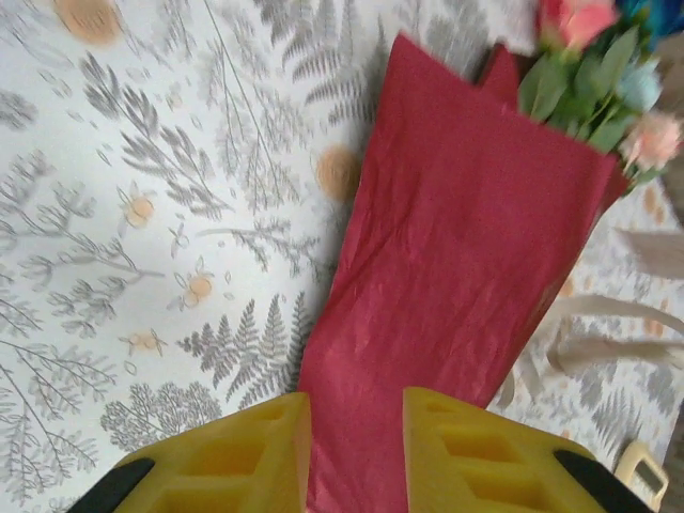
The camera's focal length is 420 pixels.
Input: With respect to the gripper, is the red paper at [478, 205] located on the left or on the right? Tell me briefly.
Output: From what I can see, right.
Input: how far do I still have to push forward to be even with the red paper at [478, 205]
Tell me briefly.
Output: The red paper at [478, 205]: 267 millimeters.
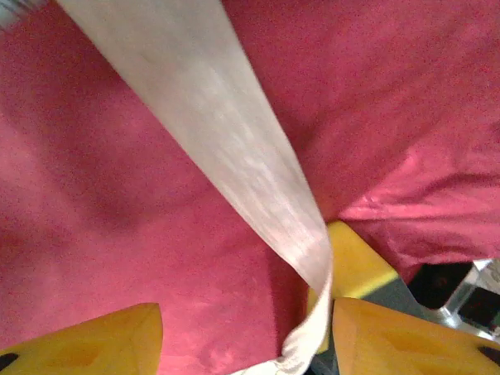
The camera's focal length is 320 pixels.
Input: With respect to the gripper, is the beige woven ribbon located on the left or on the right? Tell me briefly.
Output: From what I can see, left.
